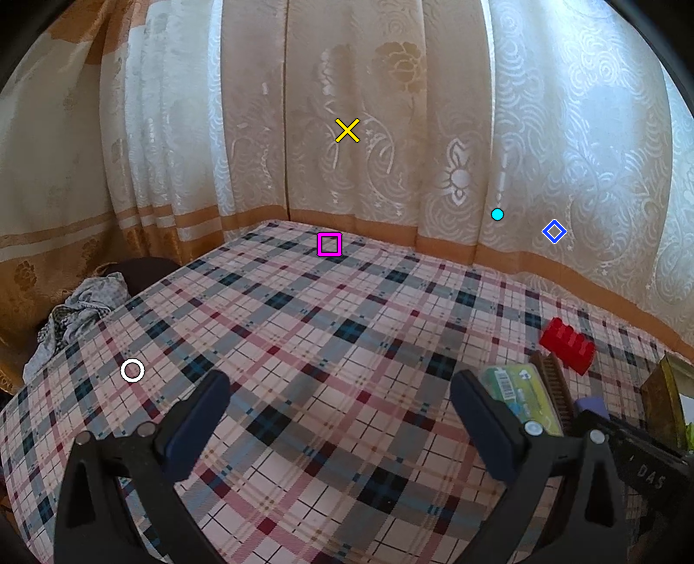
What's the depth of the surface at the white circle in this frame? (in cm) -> 17.7 centimeters
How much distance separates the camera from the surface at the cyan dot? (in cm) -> 26.7 centimeters
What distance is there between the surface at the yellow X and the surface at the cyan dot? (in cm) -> 22.3 centimeters
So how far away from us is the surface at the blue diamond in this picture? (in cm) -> 25.5 centimeters
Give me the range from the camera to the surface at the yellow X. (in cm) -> 30.9 centimeters
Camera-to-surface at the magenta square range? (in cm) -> 37.5 centimeters
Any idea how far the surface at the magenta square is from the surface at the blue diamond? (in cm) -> 31.8 centimeters
